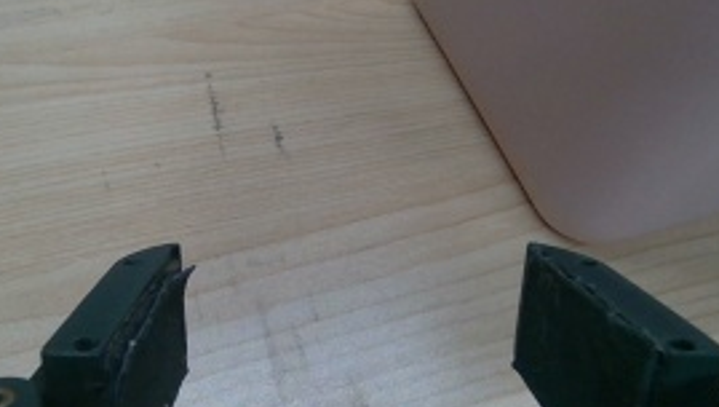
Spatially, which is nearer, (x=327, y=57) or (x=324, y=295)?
(x=324, y=295)

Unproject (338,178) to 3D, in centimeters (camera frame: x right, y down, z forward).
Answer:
(-0.8, -0.9, 21.0)

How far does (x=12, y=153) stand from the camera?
0.200 m

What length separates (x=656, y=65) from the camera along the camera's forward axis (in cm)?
15.4

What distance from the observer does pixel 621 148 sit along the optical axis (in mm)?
173

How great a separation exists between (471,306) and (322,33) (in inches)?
5.13

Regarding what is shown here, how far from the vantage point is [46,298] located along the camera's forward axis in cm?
17.3

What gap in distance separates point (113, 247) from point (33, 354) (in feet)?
0.137

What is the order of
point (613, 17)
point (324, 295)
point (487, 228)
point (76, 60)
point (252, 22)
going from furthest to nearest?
point (252, 22) > point (76, 60) > point (487, 228) > point (324, 295) > point (613, 17)

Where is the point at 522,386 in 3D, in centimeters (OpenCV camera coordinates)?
(4.9, 5.5, 17.7)

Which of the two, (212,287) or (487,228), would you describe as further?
(487,228)

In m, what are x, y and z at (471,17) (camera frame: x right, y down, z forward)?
(0.040, -0.067, 0.223)

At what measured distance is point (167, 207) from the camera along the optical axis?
195mm

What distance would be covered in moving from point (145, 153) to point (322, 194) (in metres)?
0.066

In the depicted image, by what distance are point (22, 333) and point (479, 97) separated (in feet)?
0.588

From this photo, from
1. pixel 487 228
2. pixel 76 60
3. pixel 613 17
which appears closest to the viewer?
pixel 613 17

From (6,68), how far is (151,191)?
0.284ft

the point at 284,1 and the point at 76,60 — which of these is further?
the point at 284,1

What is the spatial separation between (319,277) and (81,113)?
0.367 ft

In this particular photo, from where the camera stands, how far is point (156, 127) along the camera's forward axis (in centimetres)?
21.3

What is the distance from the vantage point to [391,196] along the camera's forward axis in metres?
0.209

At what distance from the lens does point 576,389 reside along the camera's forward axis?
0.088 metres

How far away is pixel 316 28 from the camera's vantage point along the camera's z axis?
0.250m
